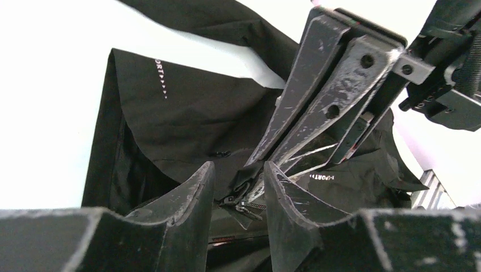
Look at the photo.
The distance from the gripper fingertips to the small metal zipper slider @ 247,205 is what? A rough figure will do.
4 cm
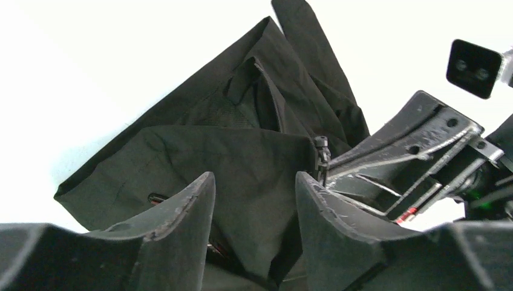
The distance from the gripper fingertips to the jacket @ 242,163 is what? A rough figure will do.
9 cm
